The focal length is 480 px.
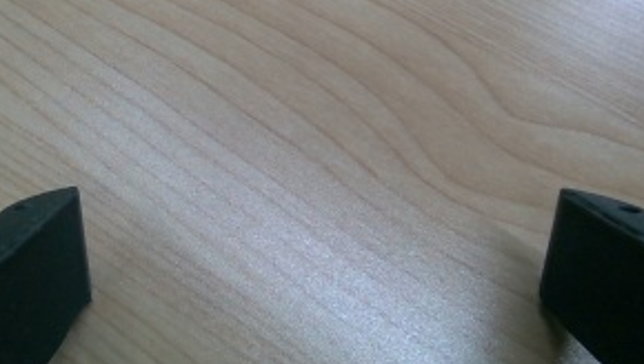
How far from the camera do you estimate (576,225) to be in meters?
0.080

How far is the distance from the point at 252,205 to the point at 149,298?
2.9 centimetres

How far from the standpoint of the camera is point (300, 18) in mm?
132

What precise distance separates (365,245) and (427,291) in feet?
0.051

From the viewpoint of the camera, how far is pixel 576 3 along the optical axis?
0.466ft

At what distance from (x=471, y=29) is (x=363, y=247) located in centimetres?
7.0

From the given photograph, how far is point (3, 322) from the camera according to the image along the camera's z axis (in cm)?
5.9

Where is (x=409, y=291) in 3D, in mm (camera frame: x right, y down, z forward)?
(18, 22, 101)

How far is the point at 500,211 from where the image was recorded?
4.37 inches

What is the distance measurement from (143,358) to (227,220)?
0.106ft

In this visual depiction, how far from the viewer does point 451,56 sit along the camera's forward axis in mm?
130

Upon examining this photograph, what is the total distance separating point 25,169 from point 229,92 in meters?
0.051

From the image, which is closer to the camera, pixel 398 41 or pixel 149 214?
pixel 149 214

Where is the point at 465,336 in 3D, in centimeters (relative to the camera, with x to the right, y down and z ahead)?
(2.8, 3.0, 9.8)

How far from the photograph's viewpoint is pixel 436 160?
11.5 centimetres

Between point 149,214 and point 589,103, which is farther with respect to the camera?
point 589,103

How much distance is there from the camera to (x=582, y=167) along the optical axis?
4.64 inches

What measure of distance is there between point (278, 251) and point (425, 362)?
0.117 feet

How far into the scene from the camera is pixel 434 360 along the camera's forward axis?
0.314 feet

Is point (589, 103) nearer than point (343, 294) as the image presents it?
No

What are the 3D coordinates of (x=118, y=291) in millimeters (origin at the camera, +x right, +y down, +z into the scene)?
(-42, 23, 95)
